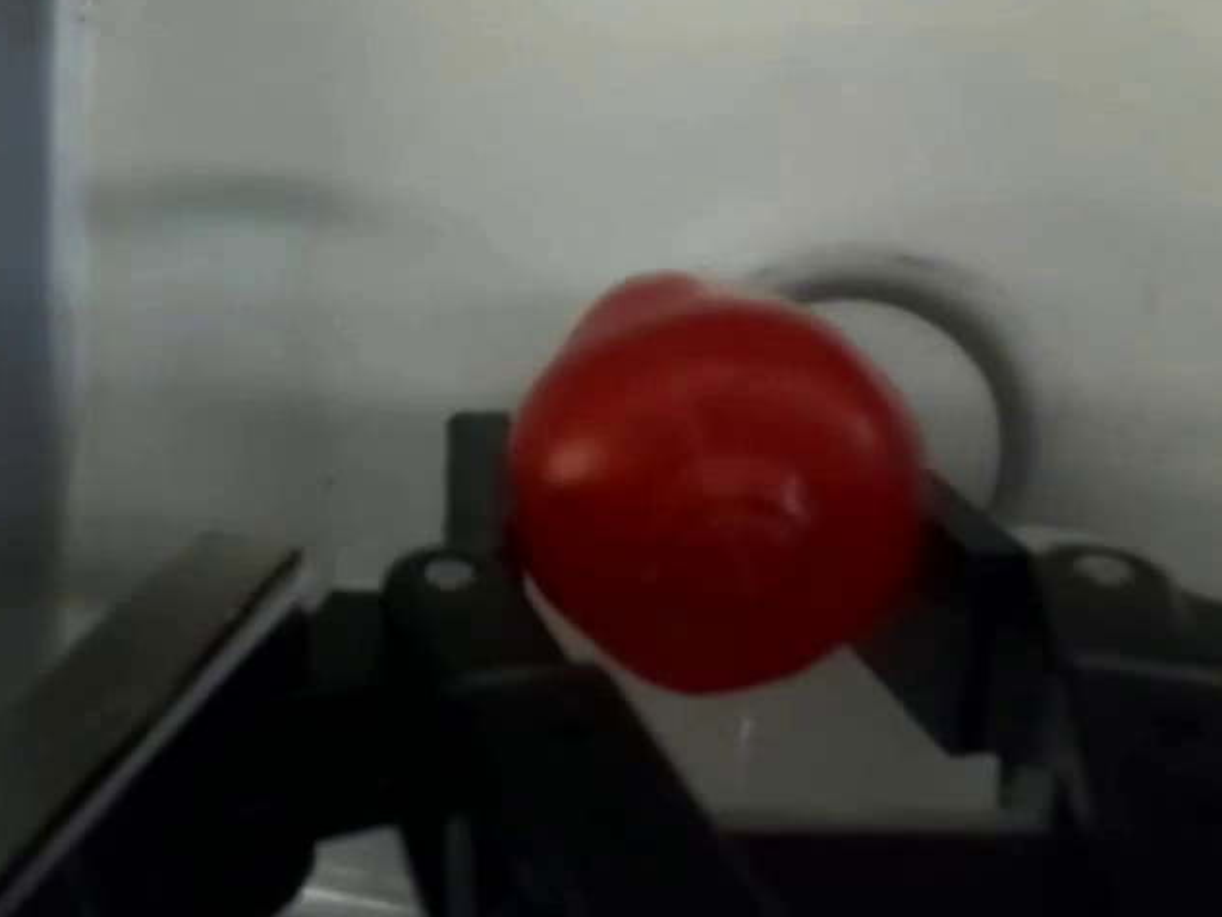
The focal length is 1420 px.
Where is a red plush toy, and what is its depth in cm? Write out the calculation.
Pixel: (711, 464)
Opposite edges: (561, 353), (875, 627)
Apparent size = √((875 − 561)² + (627 − 353)²) = 417 px
Real size ≈ 4.0 cm
Depth = focal length × real size / apparent size = 1420 × 4.0 / 417 = 13.6 cm
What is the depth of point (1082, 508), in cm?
16.9
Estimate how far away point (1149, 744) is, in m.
0.095
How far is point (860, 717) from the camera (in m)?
0.182
